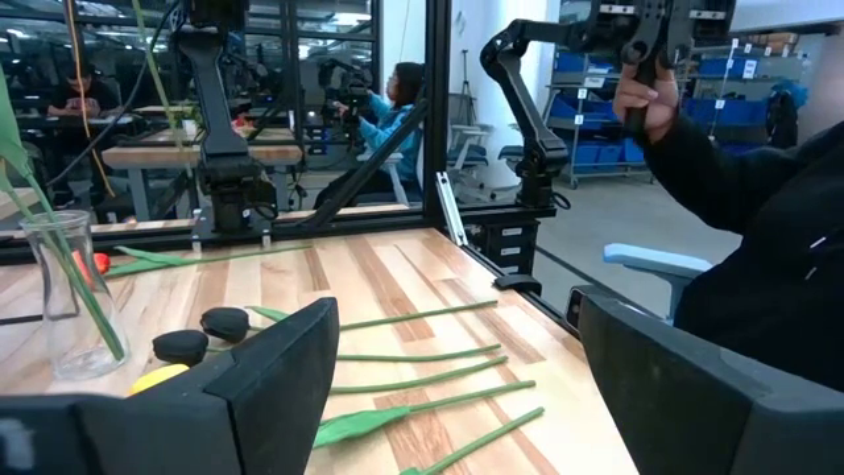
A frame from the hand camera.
- How much do the fingers need to go left or right to get in line with the leaf at [350, 426]? Tell me briefly.
- Best guess: 7.2 cm left.
- How much does the wrist need to advance for the fingertips to be even with the leaf at [350, 426]? Tell me briefly.
- It's 17.5 cm.
- How far above or below the gripper's pointing line does the leaf at [350, 426] sit in the in-hand camera? Tell me briefly.
- Go 20.0 cm down.
